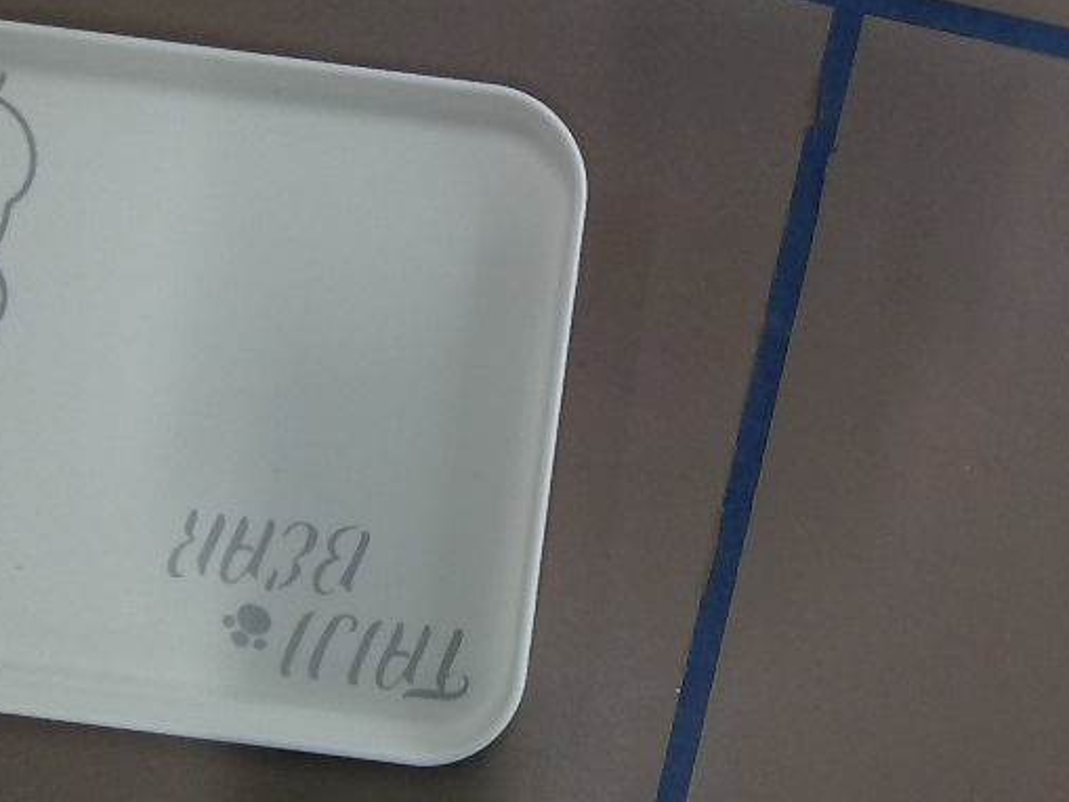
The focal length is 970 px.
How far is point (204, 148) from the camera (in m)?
0.321
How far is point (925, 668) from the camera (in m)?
0.335
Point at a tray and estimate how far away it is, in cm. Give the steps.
Position in the image: (274, 284)
Opposite edges: (199, 735), (283, 60)
Apparent size = √((283 - 199)² + (735 - 60)²) = 680 px
Physical size ≈ 22.6 cm
Distance from the camera = focal length × physical size / apparent size = 970 × 22.6 / 680 = 32.2 cm
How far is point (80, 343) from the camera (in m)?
0.323
